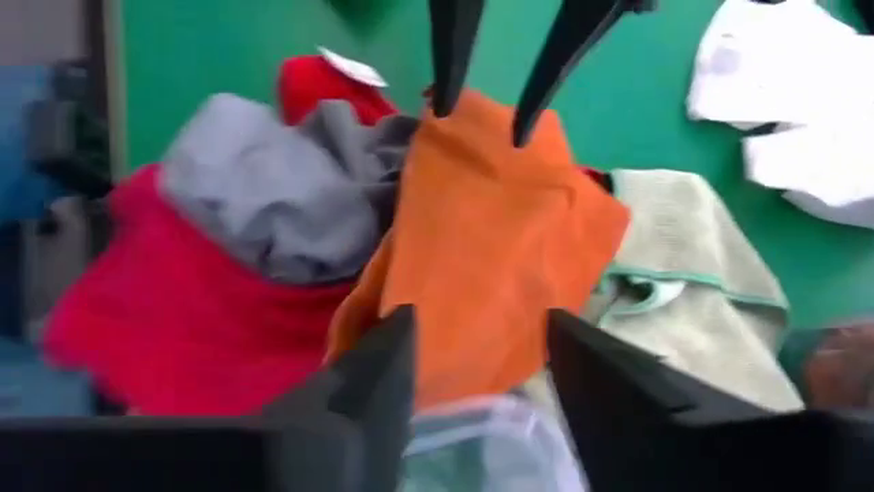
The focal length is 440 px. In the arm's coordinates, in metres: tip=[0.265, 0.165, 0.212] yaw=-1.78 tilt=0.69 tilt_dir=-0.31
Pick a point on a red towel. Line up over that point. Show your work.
Red towel: pixel (314, 82)
Where the gripper would land: (431, 370)
Error right in the image ≈ -0.092 m
Error up in the image ≈ 0.209 m
Image right, in the arm's axes = (cos(yaw), sin(yaw)) = (cos(-1.78), sin(-1.78)) = (-0.208, -0.978)
Image up, in the arm's axes = (-sin(yaw), cos(yaw)) = (0.978, -0.208)
Move = error right · image right + error up · image up = -0.092 · (-0.208, -0.978) + 0.209 · (0.978, -0.208) = (0.224, 0.047) m
New position = tip + move = (0.265, 0.165) + (0.224, 0.047) = (0.489, 0.212) m
Length of the move = √(0.224² + 0.047²) = 0.229 m
Lined up already (within 0.02 m)? 0.229 ≥ 0.02, so no
